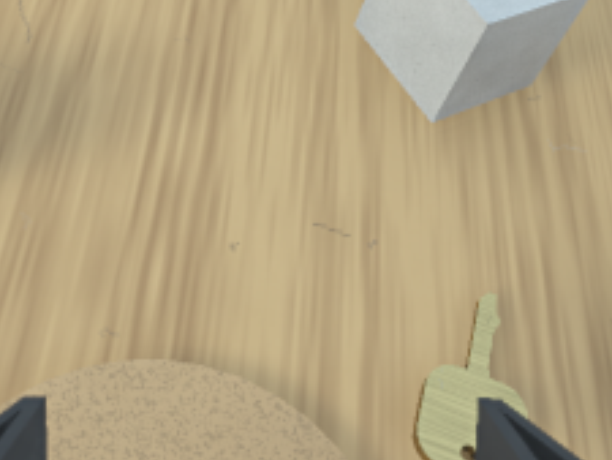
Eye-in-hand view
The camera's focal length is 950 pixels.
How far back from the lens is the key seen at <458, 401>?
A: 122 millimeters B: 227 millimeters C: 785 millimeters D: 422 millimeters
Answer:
B
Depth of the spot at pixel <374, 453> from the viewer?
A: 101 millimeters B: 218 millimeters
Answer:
B
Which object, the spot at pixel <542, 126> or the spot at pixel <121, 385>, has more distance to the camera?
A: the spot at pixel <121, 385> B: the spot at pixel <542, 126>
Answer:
B
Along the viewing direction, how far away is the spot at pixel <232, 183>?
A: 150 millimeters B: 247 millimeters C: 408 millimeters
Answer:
B
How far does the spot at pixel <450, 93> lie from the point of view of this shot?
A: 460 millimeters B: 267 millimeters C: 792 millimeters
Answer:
B
